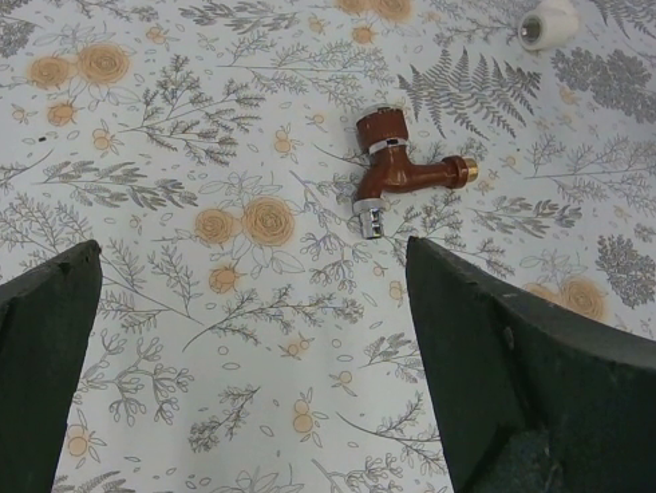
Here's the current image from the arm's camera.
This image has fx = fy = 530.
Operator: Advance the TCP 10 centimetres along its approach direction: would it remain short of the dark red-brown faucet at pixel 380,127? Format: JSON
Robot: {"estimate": true}
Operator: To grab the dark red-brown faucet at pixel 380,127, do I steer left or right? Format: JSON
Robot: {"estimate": "right"}
